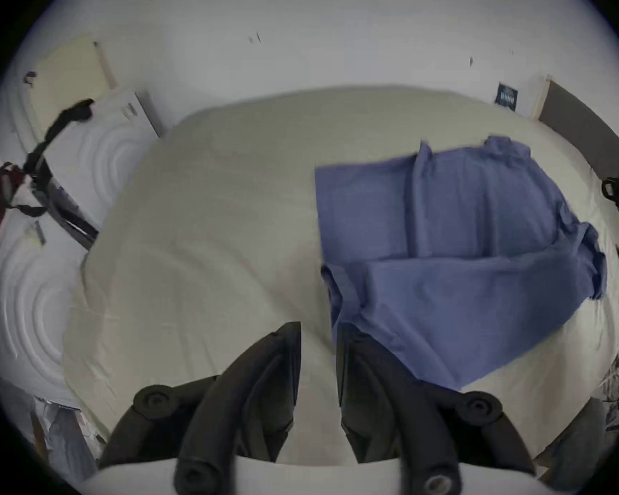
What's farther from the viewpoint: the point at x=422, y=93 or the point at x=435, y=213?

The point at x=422, y=93

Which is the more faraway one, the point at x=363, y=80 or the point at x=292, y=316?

The point at x=363, y=80

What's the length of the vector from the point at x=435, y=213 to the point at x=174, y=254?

Approximately 39.7 centimetres

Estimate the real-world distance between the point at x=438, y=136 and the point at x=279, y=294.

Approximately 46.8 centimetres

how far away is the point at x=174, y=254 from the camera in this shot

Approximately 28.3 centimetres

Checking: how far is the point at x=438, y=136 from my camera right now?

Approximately 35.0 centimetres

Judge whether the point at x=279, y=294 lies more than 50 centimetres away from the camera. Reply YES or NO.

NO

